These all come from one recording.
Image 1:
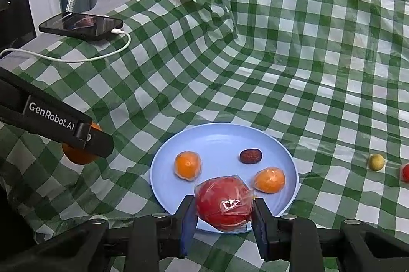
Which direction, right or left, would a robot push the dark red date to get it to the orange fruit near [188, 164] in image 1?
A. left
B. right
A. left
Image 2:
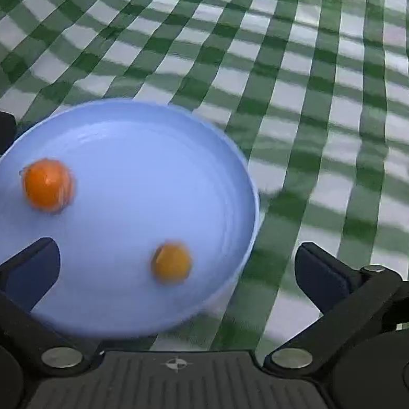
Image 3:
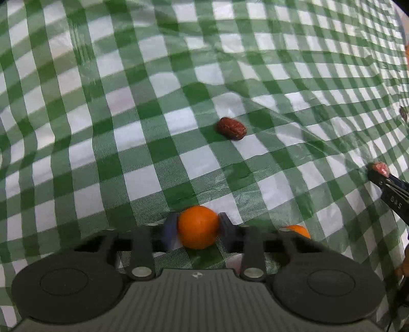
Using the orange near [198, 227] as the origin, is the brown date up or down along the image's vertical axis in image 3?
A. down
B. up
B. up
